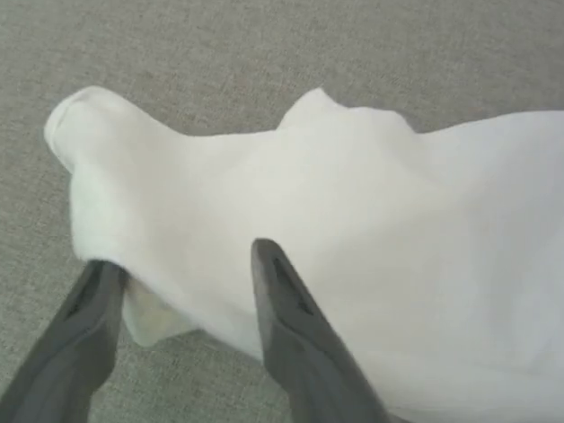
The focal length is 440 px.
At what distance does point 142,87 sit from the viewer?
0.188 meters

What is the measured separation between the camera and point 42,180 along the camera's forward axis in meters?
0.160

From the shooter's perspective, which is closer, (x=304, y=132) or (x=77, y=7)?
(x=304, y=132)

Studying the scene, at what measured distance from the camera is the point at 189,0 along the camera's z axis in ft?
0.710

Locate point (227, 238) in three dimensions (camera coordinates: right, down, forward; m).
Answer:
(-0.019, 0.009, 0.149)

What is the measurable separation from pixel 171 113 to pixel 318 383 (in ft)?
0.460

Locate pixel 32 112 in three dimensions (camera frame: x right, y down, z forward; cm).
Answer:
(-10.6, -4.2, 17.3)

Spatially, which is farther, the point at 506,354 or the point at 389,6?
the point at 389,6

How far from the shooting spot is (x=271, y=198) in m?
0.160

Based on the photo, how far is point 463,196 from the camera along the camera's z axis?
0.572 ft

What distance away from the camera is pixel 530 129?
0.189 meters

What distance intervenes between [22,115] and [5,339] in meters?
0.094

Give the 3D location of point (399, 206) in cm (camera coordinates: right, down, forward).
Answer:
(4.0, -0.2, 16.6)

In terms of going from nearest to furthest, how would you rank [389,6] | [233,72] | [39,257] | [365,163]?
[39,257] → [365,163] → [233,72] → [389,6]

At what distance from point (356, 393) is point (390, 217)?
9.9 cm

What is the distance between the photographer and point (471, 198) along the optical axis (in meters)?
0.175

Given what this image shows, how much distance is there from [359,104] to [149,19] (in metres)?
0.109

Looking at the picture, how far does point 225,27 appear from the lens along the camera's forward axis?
0.212 m

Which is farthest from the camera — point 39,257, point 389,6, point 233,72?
point 389,6

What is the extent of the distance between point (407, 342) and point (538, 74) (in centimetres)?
15.7

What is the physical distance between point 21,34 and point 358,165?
0.166 m

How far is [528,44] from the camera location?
0.242m

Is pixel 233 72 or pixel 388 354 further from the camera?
pixel 233 72
